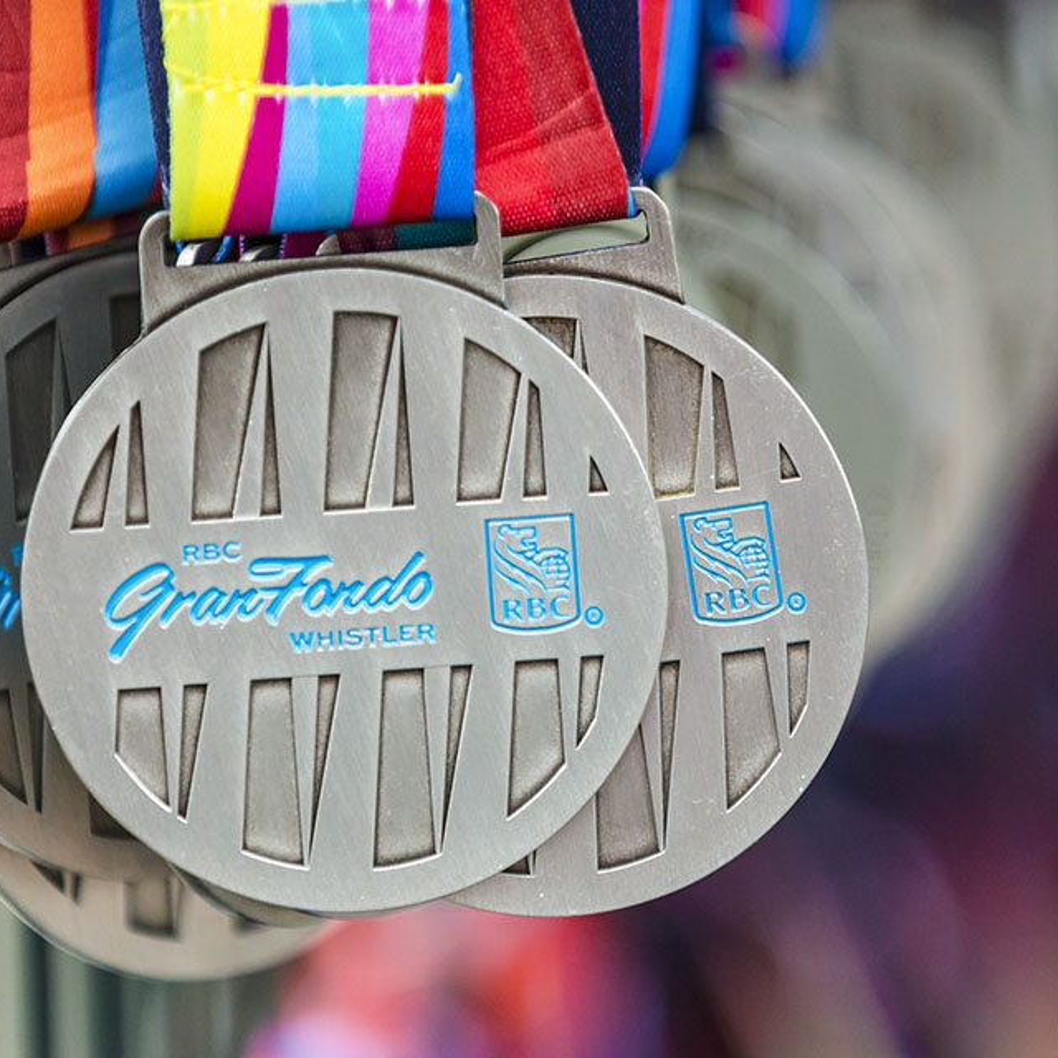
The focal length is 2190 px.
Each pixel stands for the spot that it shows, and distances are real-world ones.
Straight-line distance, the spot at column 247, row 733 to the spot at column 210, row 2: three inches.
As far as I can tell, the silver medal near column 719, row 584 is nine inches from the camera.
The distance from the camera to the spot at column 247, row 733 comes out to nine inches.
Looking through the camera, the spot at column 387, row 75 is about nine inches away.
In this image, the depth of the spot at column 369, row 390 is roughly nine inches.
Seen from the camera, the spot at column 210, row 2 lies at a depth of nine inches.
